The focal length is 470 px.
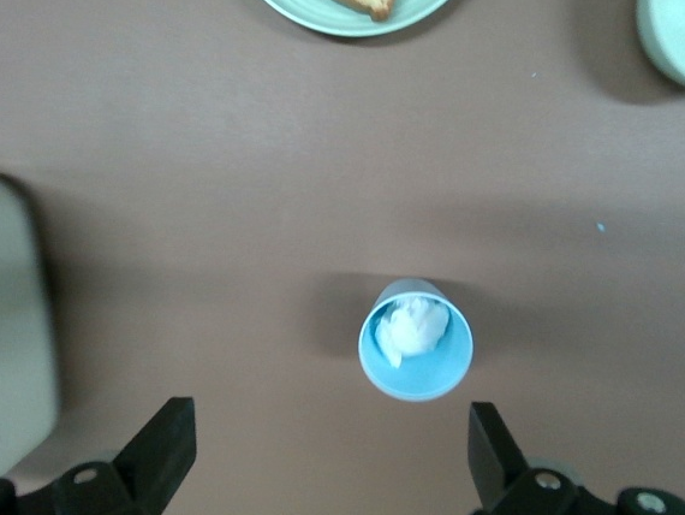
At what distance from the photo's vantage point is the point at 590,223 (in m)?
0.370

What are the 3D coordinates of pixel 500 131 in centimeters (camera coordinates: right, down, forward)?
(12.6, -10.0, 36.2)

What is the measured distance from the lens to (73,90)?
0.384 meters

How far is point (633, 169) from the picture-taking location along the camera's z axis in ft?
1.177

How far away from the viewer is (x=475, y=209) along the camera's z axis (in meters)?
0.376

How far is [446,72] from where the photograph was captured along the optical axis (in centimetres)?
35.7

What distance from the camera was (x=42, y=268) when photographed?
1.362 ft

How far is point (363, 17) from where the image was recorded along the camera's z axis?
0.346 meters

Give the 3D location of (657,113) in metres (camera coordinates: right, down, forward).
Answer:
(0.247, -0.112, 0.349)

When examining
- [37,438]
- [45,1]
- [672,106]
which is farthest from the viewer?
[37,438]

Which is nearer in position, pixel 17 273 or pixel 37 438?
pixel 17 273

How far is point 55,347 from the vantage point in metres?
0.430

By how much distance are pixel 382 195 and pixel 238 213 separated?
12.1cm

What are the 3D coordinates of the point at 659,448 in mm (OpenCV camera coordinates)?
(284, 171, 404)

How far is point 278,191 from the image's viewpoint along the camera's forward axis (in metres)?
0.387

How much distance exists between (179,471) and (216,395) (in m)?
0.301

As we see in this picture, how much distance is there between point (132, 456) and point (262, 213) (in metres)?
0.287

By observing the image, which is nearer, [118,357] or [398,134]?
[398,134]

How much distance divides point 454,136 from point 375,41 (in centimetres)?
9.6

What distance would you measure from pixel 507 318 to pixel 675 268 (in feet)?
0.470

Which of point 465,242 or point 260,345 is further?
point 260,345

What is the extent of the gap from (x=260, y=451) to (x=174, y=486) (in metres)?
0.321

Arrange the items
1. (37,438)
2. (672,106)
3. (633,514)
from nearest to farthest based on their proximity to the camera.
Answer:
(633,514) < (672,106) < (37,438)
